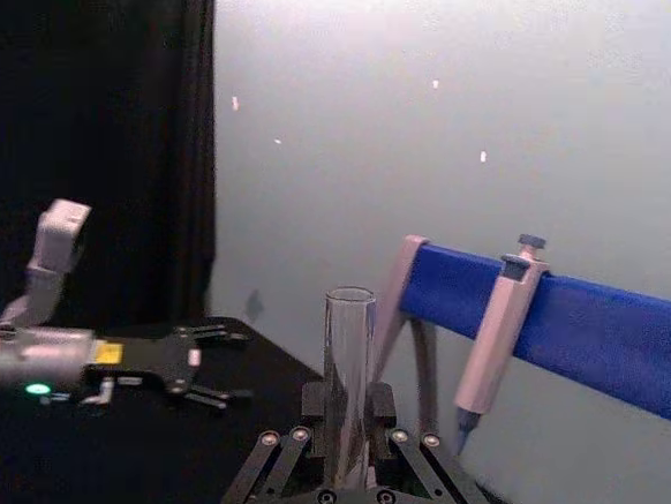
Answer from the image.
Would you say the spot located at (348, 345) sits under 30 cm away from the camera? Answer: yes
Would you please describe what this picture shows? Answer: A gripper holds a clear tube upright in front of a blue rack with a pipette hanging on it, while another robot arm with a black gripper sits over a dark surface on the left.
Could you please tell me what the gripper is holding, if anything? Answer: A clear glass tube
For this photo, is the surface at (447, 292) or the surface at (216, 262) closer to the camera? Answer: the surface at (447, 292)
